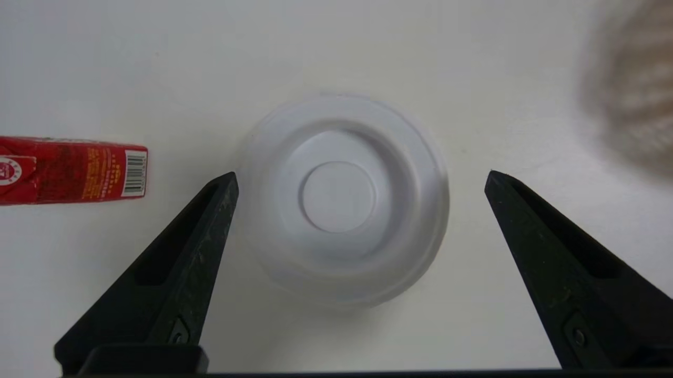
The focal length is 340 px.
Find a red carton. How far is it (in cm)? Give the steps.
Location: (71, 169)
Edge pixels: (74, 139), (74, 202)
Apparent size = 202 − 139 = 63 px
Physical size ≈ 3.2 cm
Depth = focal length × physical size / apparent size = 340 × 3.2 / 63 = 17.3 cm
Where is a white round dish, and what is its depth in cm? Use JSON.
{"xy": [339, 196], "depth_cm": 18.6}
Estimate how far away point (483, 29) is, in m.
0.181
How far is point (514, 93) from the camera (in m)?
0.179
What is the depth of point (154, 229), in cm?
22.3
